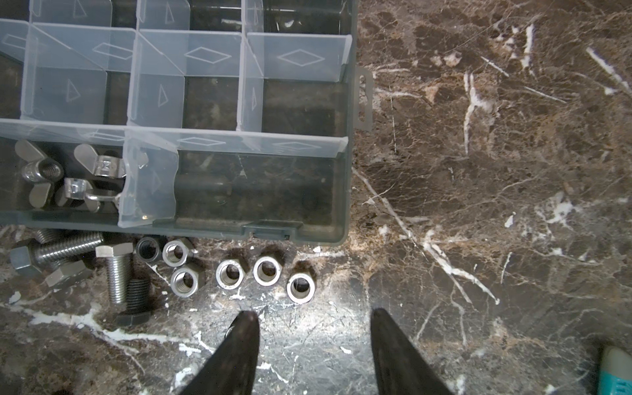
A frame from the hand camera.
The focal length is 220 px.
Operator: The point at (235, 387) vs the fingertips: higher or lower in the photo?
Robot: lower
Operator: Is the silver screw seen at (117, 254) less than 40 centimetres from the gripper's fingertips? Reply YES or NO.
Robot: YES
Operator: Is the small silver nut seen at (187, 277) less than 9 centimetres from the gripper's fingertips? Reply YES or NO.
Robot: NO
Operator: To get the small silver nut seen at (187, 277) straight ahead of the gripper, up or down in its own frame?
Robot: down
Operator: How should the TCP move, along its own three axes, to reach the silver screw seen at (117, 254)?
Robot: 15.9 centimetres to the left, 3.3 centimetres down, 8.1 centimetres forward
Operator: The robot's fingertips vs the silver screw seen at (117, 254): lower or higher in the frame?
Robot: lower
